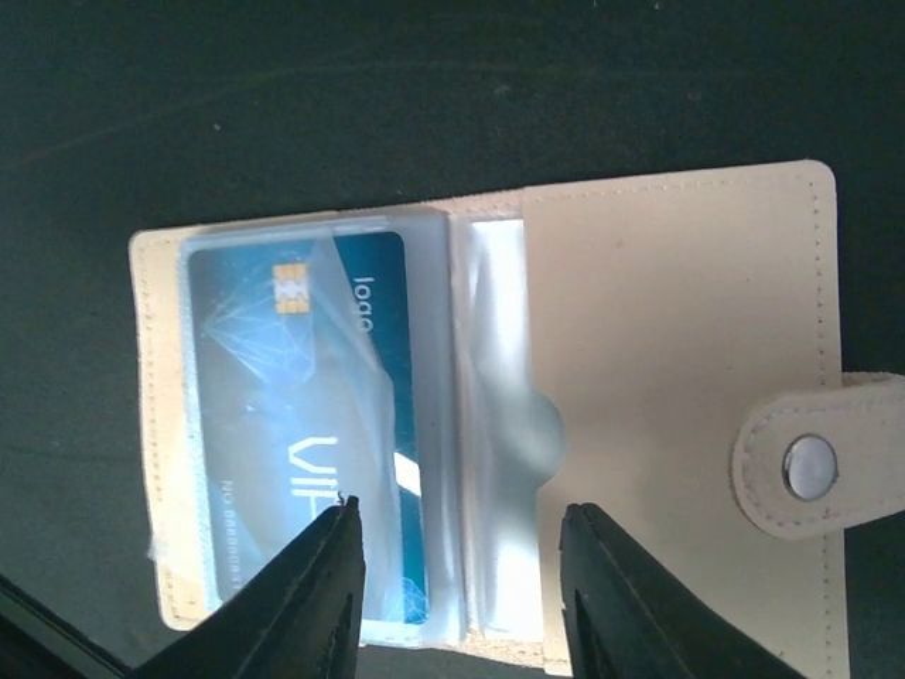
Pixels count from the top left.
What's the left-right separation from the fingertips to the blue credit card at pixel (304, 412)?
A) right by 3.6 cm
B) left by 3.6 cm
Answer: B) left by 3.6 cm
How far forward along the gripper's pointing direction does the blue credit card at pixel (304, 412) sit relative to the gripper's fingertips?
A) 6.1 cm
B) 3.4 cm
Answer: B) 3.4 cm
